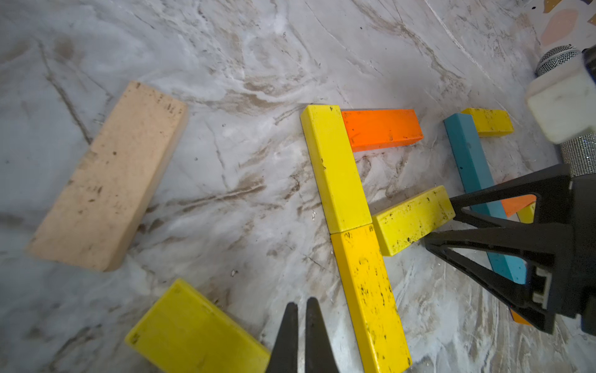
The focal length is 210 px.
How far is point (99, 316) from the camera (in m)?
0.095
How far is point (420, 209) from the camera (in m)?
0.172
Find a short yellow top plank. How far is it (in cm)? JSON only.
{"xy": [408, 220], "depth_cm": 16.4}
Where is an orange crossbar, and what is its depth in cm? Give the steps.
Location: (377, 128)
Edges: (380, 110), (385, 147)
Span in pixels = √((385 - 380)² + (147 - 110)²) = 37 px
Real span ≈ 3.2 cm
Distance from the camera = focal length × real span / span in pixels = 210 × 3.2 / 37 = 18.2 cm
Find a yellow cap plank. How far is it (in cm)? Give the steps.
Location: (361, 264)
Edges: (348, 308), (393, 296)
Span in pixels = √((393 - 348)² + (308 - 296)²) = 47 px
Real span ≈ 3.2 cm
Distance from the camera = focal length × real span / span in pixels = 210 × 3.2 / 47 = 14.3 cm
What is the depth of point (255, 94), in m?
0.153
